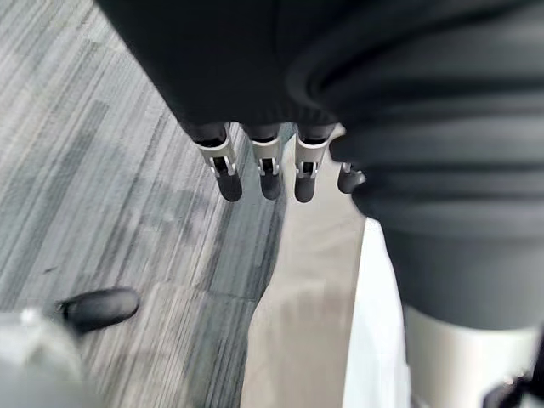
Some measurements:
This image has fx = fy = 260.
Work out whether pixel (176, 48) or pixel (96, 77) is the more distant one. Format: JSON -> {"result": "pixel (96, 77)"}
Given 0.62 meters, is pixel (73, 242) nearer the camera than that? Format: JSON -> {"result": true}
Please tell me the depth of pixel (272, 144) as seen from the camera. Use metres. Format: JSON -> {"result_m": 0.15}
